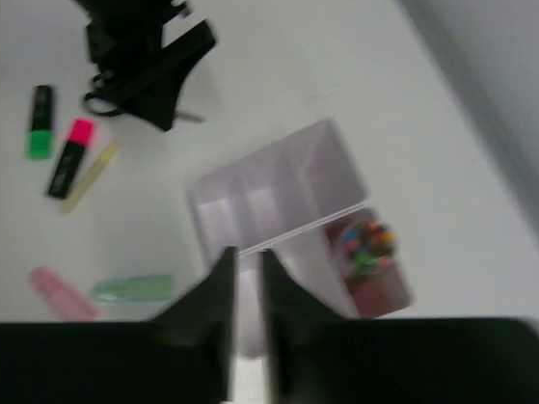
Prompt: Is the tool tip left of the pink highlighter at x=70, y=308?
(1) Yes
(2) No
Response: (2)

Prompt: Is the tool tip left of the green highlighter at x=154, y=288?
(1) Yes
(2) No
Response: (2)

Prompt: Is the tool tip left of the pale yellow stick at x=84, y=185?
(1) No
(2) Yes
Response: (1)

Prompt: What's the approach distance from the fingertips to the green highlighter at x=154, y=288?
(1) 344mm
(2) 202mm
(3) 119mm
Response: (3)

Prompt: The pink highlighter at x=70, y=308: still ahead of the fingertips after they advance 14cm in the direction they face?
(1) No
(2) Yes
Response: (1)

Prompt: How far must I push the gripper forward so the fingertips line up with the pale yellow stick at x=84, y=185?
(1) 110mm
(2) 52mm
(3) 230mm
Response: (3)

